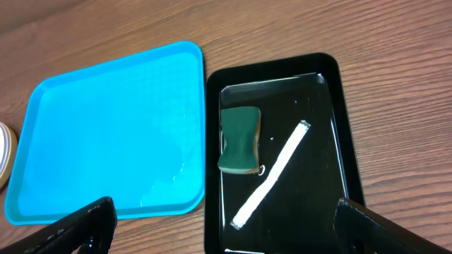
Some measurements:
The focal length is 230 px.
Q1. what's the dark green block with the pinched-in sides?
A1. a sponge

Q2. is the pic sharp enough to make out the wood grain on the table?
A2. Yes, the grain is clearly visible.

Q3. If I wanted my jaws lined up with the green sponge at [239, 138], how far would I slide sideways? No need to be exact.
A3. Around 21 mm to the right.

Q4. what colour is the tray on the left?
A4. bright blue

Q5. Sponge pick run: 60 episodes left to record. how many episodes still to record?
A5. 60 episodes

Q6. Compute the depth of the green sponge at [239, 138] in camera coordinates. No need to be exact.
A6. That's 320 mm.

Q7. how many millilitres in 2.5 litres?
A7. 2500 ml

